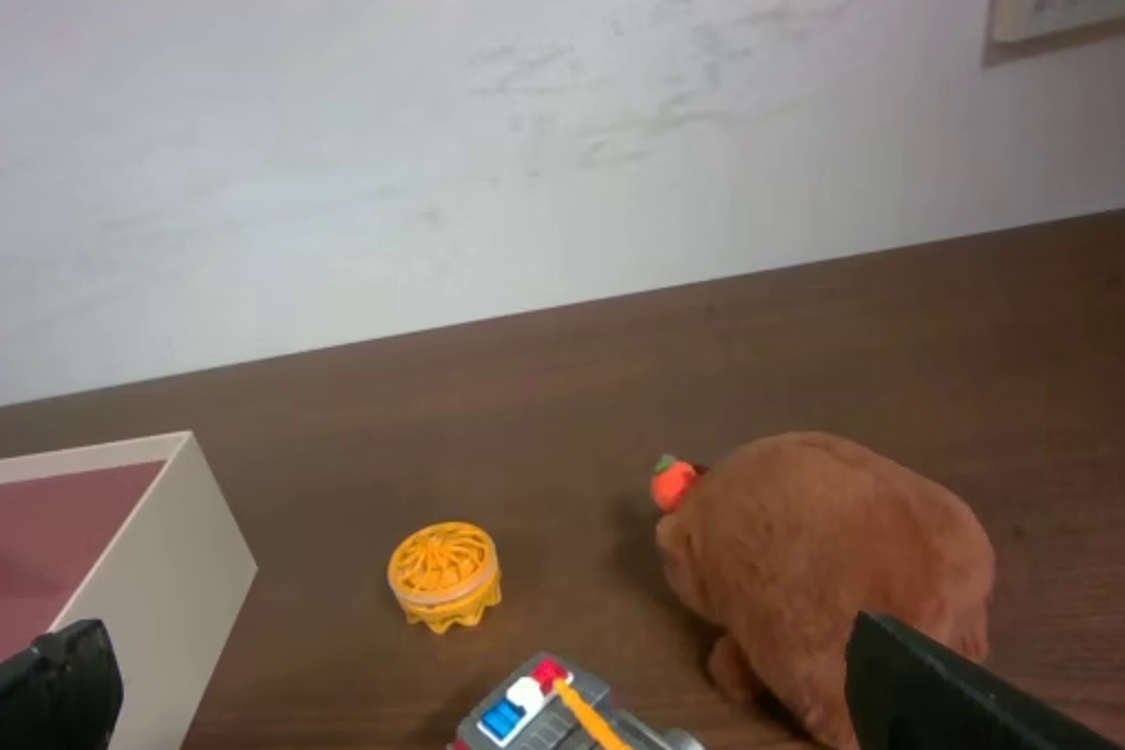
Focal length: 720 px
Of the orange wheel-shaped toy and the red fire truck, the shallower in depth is the red fire truck.
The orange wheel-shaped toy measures 2in across.
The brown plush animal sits 9in from the camera.
